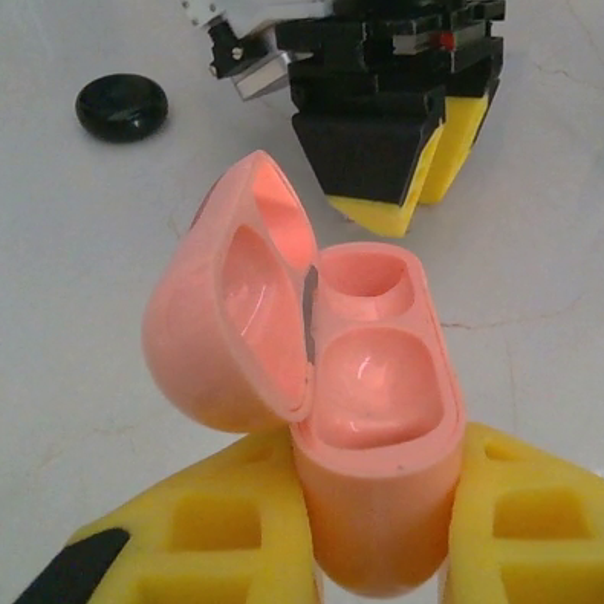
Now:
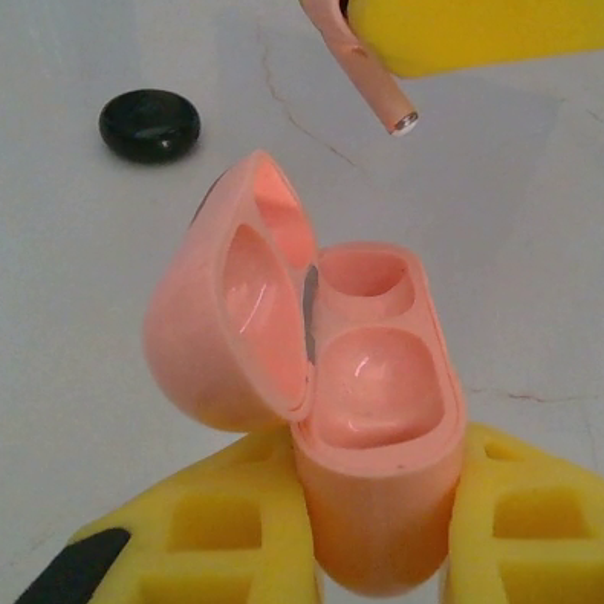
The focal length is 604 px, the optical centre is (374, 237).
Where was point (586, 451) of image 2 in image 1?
[505, 367]
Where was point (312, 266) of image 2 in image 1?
moved
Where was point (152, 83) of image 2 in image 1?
[123, 65]
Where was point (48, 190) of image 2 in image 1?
[34, 172]
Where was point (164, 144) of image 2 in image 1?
[135, 124]
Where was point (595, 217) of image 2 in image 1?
[531, 164]
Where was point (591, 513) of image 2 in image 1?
on the gripper
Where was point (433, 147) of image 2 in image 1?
hidden
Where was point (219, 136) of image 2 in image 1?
[186, 112]
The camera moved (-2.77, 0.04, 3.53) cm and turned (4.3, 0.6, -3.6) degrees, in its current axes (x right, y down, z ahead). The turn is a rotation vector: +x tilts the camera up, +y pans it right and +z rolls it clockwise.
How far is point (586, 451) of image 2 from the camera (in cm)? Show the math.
Match in image 1: (505, 367)
Lens distortion: small
Without the rotation = (505, 367) rotated by (-4.3, -0.6, 3.6) degrees = (491, 423)
Disparity in x = 491 - 586 = -95 px
Pixels from centre = 491 - 374 = 117 px
Depth = (focal length · move right - pixels from centre · move ahead) / disparity = (604 · (-2.77) - 117 · 3.53) / (-95) = (-1673.08 - 413.01) / (-95) = -2086.09 / (-95) = 22.0 cm
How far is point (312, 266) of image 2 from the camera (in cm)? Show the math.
Match in image 1: it moved, so can't triangulate
Estimated depth ≈ 10.1 cm
